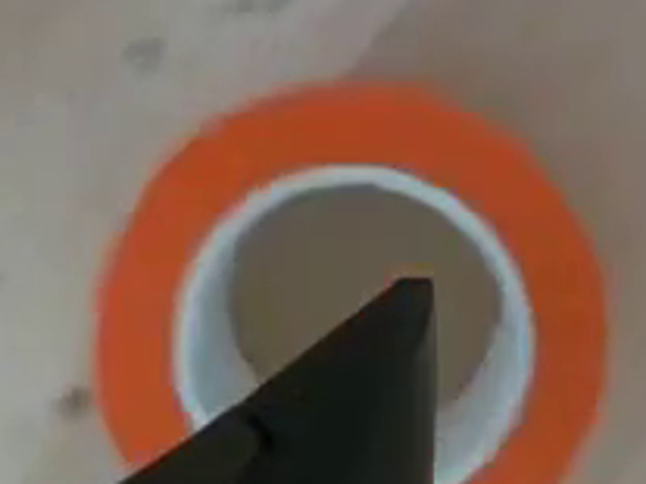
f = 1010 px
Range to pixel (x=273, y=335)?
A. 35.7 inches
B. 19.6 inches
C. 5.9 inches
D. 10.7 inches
C
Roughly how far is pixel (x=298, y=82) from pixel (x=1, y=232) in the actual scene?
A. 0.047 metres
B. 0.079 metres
A
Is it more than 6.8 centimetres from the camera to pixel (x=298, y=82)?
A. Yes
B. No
A
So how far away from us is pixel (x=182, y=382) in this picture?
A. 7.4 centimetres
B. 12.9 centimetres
B
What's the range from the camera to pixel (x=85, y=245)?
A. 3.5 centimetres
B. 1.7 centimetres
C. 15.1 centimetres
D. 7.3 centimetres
C
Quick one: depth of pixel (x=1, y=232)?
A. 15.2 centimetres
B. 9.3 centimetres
A
